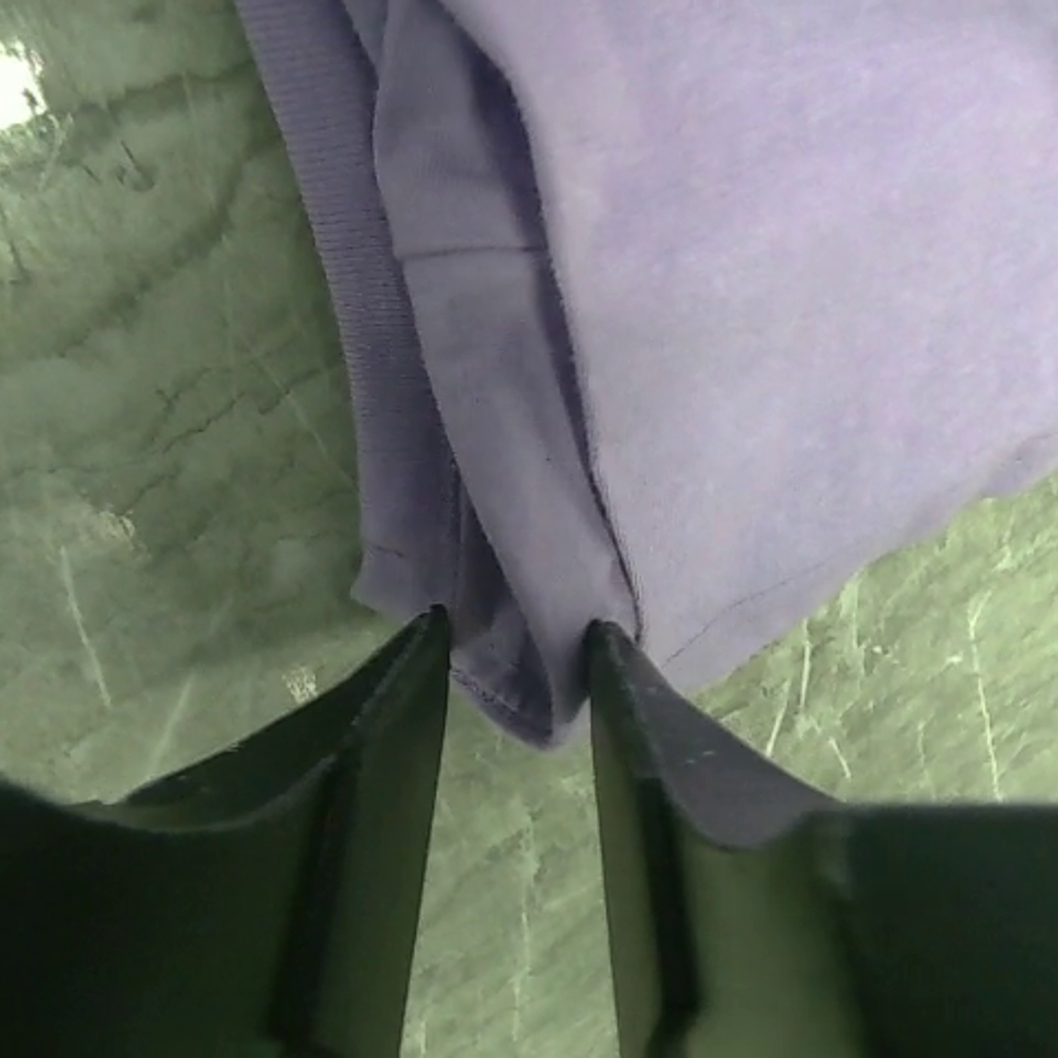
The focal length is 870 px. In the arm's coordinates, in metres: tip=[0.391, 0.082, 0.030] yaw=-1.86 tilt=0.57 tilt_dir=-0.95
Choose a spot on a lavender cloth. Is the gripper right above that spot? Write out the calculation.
Lavender cloth: pixel (719, 292)
Spot straight below the gripper: (518, 637)
Error right in the image ≈ 0.030 m
Error up in the image ≈ 0.058 m
Image right, in the arm's axes = (cos(yaw), sin(yaw)) = (cos(-1.86), sin(-1.86)) = (-0.285, -0.958)
Image up, in the arm's axes = (-sin(yaw), cos(yaw)) = (0.958, -0.285)
Move = error right × image right + error up × image up = 0.030 × (-0.285, -0.958) + 0.058 × (0.958, -0.285) = (0.047, -0.045) m
Target = tip + move = (0.391, 0.082) + (0.047, -0.045) = (0.438, 0.037) m
Length of the move = √(0.047² + (-0.045)²) = 0.065 m
Lined up (within 0.02 m)? 0.065 ≥ 0.02, so no
